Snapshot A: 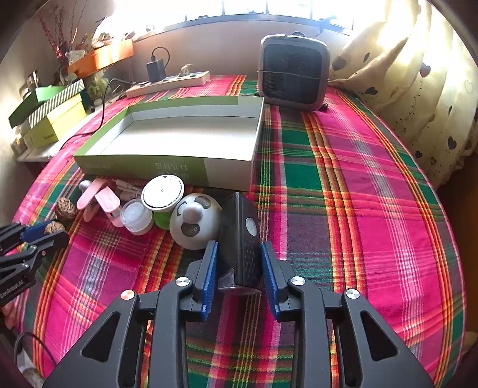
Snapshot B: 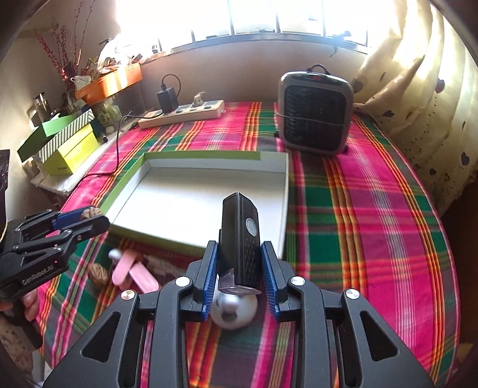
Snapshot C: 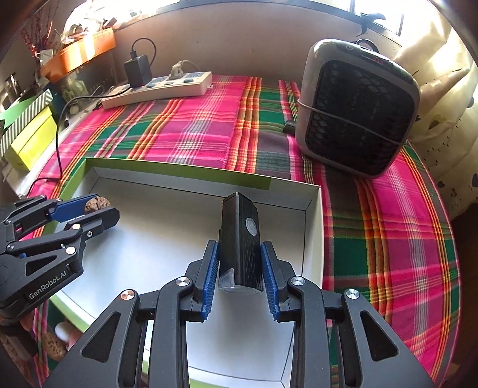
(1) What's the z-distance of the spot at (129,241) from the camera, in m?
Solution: 0.137
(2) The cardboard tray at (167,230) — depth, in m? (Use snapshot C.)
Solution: 0.143
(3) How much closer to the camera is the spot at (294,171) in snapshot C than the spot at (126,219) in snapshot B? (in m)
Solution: 0.053
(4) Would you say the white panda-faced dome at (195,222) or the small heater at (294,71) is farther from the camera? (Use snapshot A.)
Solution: small heater
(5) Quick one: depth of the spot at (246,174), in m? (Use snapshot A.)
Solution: 0.148
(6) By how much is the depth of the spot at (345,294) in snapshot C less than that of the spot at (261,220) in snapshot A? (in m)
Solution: 0.083
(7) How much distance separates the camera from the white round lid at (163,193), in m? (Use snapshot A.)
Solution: 0.126
